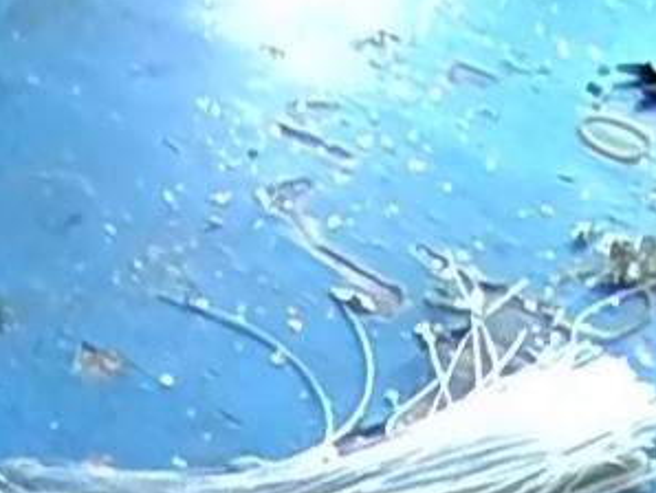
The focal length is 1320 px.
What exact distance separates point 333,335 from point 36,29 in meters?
0.281

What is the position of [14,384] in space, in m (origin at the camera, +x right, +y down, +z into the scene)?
(-0.108, 0.047, 0.454)

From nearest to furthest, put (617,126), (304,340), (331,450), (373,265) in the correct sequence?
1. (331,450)
2. (304,340)
3. (373,265)
4. (617,126)

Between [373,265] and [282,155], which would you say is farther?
[282,155]

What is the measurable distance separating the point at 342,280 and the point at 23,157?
15.8cm

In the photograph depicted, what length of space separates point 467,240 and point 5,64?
0.816 ft

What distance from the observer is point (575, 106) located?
27.19 inches

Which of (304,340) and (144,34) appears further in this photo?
(144,34)

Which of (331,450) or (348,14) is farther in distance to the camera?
(348,14)

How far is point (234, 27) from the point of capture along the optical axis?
2.382 feet

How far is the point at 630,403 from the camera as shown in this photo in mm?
473

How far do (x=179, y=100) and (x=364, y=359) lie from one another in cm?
20.5

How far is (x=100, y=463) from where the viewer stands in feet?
1.399

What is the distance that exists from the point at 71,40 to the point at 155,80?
6.0 cm

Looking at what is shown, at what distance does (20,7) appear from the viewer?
708mm

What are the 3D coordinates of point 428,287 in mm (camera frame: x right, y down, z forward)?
(40, 16, 534)

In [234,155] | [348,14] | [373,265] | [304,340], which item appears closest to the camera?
[304,340]

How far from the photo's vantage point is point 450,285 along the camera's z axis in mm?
535

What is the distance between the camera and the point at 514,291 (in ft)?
1.761

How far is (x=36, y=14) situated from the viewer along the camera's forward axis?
70.1cm

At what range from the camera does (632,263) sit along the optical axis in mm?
552

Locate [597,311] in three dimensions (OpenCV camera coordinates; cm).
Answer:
(10.7, 2.6, 53.3)

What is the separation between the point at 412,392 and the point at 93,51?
0.947 ft
